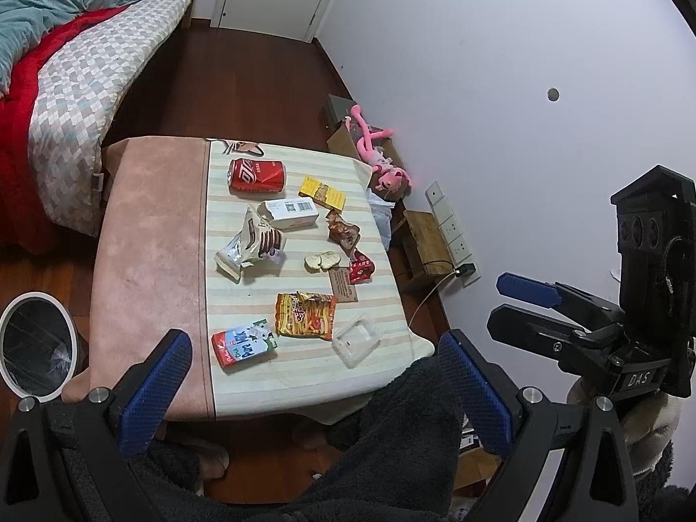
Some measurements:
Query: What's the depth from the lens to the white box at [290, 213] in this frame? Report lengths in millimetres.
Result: 560 millimetres
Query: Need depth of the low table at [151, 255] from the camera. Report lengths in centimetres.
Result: 45.0 centimetres
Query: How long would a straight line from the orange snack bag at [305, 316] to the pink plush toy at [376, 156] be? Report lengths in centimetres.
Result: 92.7 centimetres
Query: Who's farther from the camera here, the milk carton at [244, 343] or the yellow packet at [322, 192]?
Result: the yellow packet
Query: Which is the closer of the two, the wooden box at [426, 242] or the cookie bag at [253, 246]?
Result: the cookie bag
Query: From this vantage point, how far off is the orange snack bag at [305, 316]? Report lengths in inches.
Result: 18.8 inches
